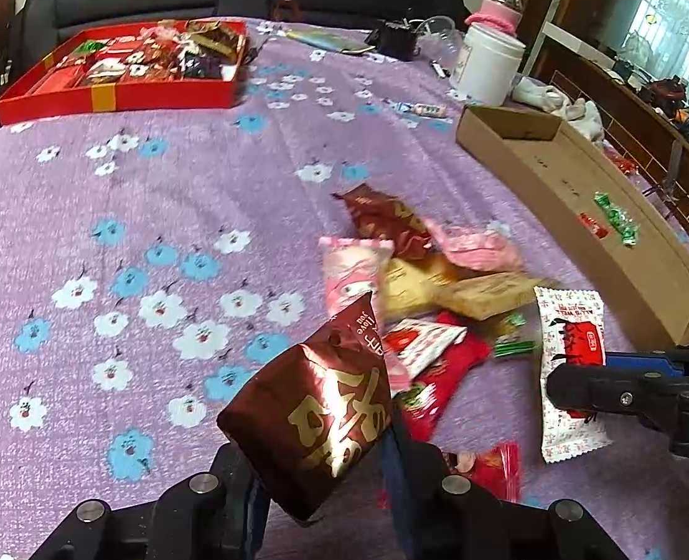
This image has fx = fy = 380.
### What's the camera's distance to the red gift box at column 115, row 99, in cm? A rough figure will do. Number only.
29

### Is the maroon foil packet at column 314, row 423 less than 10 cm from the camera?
Yes

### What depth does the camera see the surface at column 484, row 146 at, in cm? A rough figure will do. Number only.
33

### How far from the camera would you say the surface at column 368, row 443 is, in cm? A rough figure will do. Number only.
9

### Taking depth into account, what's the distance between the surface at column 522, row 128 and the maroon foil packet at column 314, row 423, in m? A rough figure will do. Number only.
0.44

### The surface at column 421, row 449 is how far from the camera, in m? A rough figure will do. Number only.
0.09

